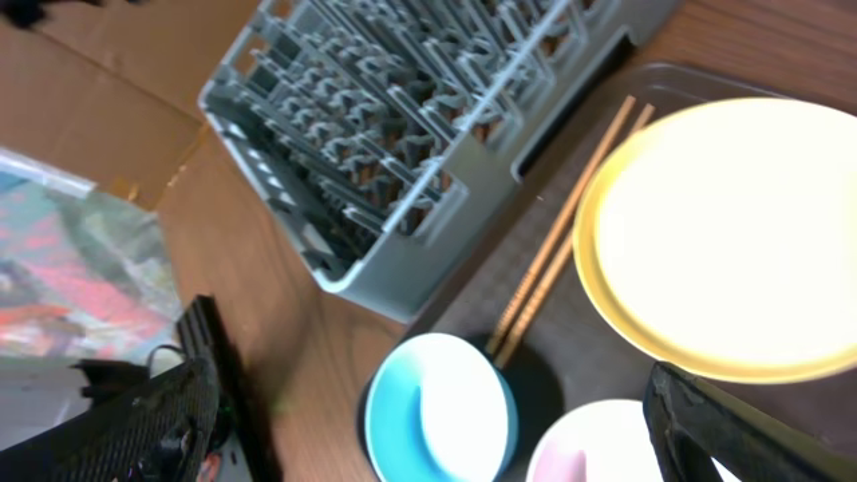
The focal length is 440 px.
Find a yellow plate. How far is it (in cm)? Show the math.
Location: (715, 222)
Edge pixels: (715, 103), (715, 378)
Size in the image = 378 - 103 = 275 px
Actual size ≈ 18.6 cm
Distance = focal length · actual size / size in the image = 440 · 18.6 / 275 = 29.8 cm
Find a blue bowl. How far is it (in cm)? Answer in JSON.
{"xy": [442, 414], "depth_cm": 35.4}
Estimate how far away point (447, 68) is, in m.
0.416
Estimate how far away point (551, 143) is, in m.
0.373
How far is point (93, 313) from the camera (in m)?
0.910
